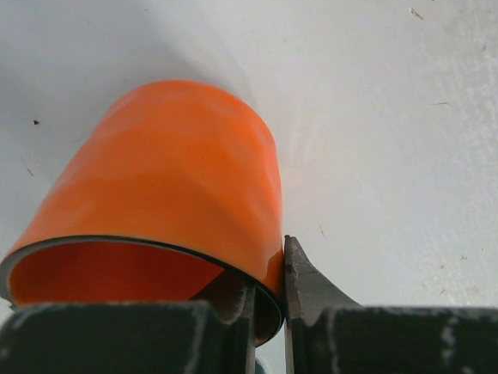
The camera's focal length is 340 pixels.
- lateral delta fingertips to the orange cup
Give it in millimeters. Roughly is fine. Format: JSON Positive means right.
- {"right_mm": -30}
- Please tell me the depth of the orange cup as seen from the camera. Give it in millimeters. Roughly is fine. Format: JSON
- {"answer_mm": 94}
